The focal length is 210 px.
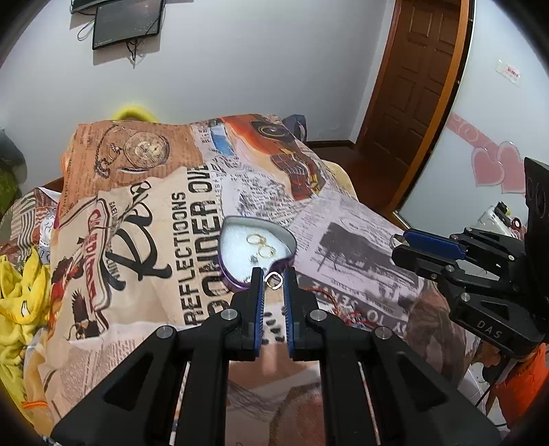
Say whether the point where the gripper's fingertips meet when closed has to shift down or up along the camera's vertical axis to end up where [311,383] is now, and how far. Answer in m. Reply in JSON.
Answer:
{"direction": "down", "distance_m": 0.126}

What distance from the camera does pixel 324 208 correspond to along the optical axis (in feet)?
1.222

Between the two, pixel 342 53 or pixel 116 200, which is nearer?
pixel 116 200

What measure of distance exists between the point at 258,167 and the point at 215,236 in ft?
0.887

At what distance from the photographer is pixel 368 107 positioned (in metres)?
1.766

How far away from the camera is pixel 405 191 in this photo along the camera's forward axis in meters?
1.112

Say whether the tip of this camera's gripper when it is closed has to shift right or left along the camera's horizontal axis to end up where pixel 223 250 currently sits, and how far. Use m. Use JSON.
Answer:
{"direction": "left", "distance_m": 0.060}

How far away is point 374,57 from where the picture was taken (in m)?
1.425

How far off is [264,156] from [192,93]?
0.937 metres

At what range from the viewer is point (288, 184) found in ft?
1.365

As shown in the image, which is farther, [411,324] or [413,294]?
[413,294]

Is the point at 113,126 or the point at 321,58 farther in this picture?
the point at 321,58

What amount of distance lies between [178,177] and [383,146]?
1.990 metres

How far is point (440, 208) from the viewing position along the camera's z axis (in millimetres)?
923

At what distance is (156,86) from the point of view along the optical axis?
3.015 feet

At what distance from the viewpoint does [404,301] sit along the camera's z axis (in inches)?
9.11

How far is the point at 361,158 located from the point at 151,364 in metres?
2.307

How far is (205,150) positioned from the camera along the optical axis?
550 millimetres

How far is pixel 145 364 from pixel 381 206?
1692 mm

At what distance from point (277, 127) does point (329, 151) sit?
1451mm

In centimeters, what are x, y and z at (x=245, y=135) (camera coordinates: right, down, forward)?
(-9.4, -27.5, 63.4)

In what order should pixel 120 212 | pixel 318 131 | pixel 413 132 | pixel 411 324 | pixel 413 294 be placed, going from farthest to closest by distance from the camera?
pixel 318 131
pixel 413 132
pixel 120 212
pixel 413 294
pixel 411 324

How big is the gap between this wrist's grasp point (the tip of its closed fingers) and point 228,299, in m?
0.126

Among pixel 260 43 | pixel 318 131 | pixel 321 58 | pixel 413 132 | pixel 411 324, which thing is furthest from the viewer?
pixel 318 131

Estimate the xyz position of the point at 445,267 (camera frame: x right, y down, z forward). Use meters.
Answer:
(0.116, 0.032, 0.106)

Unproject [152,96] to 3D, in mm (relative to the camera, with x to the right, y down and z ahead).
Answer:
(-734, -750, 947)

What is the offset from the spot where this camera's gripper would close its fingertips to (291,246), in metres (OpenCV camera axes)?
(0.021, -0.003, 0.135)
